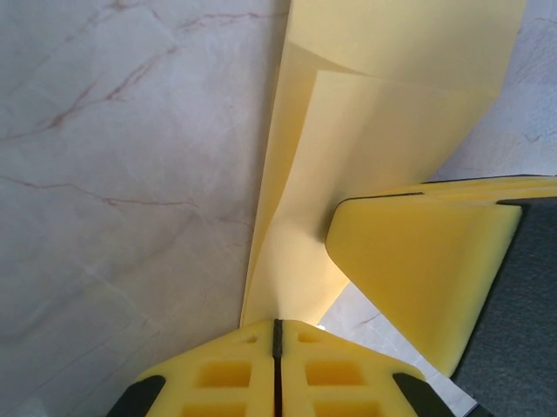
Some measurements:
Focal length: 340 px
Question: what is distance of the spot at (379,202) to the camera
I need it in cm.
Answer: 7.7 centimeters

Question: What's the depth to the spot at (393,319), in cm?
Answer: 7.2 centimeters

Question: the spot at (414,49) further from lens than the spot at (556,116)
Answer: no

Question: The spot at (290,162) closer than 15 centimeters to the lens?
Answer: yes

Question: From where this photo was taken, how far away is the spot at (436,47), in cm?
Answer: 9.5 centimeters

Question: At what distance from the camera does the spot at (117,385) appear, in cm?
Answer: 6.9 centimeters

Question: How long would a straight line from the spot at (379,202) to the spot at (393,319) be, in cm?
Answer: 2.5 centimeters

